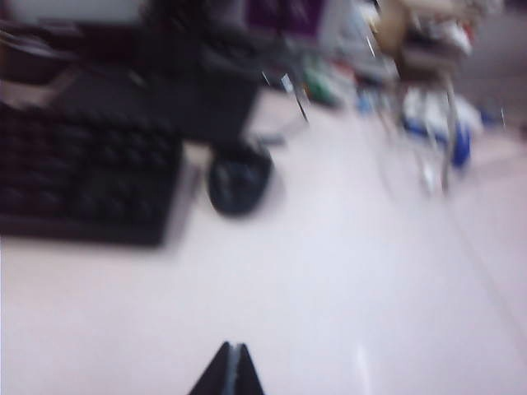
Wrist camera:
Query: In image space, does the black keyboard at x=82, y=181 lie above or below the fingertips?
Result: In the shot, the black keyboard at x=82, y=181 is above the fingertips.
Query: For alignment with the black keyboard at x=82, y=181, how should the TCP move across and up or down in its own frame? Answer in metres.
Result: Go 0.141 meters left and 0.052 meters down.
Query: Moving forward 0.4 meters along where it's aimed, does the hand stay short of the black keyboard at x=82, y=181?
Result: nope
